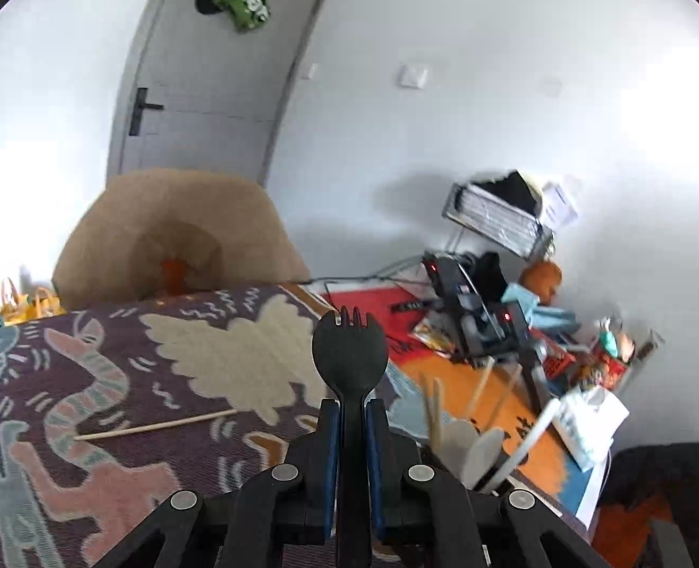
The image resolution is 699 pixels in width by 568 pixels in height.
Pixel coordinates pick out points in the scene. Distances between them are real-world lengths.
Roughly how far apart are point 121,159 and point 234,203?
3.360 feet

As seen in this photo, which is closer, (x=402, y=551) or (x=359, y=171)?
(x=402, y=551)

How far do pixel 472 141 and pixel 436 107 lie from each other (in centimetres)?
18.5

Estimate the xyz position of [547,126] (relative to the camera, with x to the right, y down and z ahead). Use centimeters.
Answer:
(51.1, -43.3, 68.0)

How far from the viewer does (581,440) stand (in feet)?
1.26

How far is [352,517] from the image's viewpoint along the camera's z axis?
75 millimetres

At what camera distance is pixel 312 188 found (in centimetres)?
141.9

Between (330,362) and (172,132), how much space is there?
5.221 ft

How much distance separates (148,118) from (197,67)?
32.4 cm

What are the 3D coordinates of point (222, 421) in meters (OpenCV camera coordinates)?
(-0.136, 0.143, 0.308)

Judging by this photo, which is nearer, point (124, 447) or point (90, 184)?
point (124, 447)

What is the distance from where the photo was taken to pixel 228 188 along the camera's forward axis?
65.8 cm

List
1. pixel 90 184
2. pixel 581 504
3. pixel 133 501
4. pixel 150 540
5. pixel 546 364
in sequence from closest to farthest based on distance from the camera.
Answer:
pixel 150 540
pixel 133 501
pixel 581 504
pixel 546 364
pixel 90 184

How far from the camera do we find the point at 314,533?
0.06 m

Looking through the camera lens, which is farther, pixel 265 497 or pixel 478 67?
pixel 478 67

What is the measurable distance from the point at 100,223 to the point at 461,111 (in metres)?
0.99

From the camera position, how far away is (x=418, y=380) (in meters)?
0.49

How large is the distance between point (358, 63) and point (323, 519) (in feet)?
4.84

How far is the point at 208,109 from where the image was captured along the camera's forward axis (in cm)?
132.3

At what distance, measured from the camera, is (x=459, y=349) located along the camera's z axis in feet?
1.91

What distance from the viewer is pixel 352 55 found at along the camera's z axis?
117.3 cm

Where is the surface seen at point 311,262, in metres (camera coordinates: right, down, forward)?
(-0.168, -0.097, 1.454)

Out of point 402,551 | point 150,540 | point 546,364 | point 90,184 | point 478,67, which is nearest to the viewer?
point 150,540
